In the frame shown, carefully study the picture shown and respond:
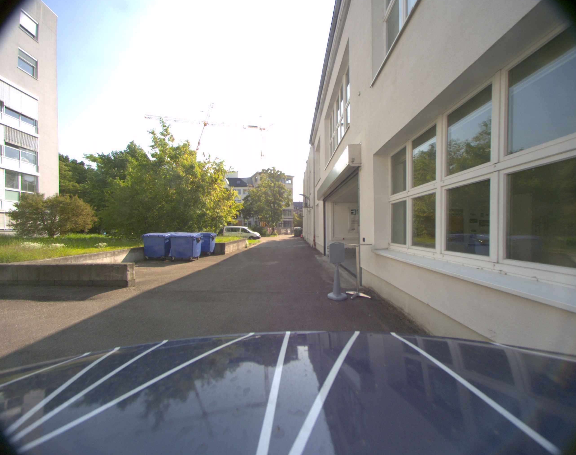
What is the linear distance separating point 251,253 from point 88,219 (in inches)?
512

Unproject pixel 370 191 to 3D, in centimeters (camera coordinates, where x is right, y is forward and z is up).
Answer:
(186, 459, 80)

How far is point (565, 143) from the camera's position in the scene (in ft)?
10.5

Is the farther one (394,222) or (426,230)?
(426,230)

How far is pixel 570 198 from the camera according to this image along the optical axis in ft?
15.0

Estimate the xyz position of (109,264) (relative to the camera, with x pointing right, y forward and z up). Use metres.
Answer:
(-6.94, 7.97, -1.45)

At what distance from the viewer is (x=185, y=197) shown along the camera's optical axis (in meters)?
14.3

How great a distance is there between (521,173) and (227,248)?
1228 centimetres

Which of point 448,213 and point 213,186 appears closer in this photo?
point 448,213

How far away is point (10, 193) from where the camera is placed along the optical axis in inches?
583

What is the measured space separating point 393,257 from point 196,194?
1310 cm

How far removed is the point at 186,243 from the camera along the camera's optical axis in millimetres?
9475

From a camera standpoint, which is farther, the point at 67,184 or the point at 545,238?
the point at 67,184

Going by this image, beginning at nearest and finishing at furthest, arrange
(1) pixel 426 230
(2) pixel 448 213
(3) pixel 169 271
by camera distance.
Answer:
(2) pixel 448 213 < (1) pixel 426 230 < (3) pixel 169 271

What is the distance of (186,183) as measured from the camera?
14406 mm

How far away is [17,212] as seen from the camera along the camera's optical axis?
41.7 feet

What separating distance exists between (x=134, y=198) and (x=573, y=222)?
59.4ft

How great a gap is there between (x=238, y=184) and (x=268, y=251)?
65.5 meters

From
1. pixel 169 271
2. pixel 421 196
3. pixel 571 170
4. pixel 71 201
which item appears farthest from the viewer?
pixel 71 201

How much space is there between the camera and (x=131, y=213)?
13271 mm

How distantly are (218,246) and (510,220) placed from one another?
12.1 meters

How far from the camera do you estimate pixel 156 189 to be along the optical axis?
15013 millimetres

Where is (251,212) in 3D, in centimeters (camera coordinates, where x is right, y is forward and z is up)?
(-778, 4349, 309)
